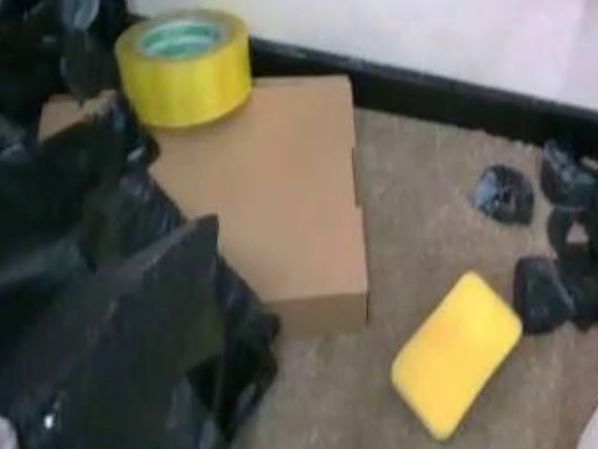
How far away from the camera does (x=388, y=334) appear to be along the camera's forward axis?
1.750 feet

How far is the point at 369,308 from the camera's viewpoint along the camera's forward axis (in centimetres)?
54.5

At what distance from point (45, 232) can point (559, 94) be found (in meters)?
0.479

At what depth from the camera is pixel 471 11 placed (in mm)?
526

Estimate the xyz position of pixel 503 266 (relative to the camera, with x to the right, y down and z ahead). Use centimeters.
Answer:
(20.5, 3.1, 55.0)

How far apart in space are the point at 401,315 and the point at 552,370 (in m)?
0.146

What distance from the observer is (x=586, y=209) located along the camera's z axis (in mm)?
568

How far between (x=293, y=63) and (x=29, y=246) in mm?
279

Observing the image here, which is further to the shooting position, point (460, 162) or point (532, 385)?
point (460, 162)

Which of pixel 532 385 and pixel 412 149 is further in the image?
pixel 412 149

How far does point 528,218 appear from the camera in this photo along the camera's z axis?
571mm

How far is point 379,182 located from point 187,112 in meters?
0.196

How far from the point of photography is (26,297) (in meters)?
0.478

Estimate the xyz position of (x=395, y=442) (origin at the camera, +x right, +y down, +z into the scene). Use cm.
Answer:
(8.6, 14.2, 49.3)

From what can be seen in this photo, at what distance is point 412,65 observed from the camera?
23.26 inches

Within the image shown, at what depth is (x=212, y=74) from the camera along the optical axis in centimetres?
54.5

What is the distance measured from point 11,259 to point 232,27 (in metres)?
0.244

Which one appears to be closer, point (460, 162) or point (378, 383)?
point (378, 383)

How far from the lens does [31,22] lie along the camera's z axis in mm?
535

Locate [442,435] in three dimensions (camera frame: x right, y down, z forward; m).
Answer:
(0.123, 0.134, 0.474)

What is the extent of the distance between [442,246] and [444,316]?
7.6 centimetres
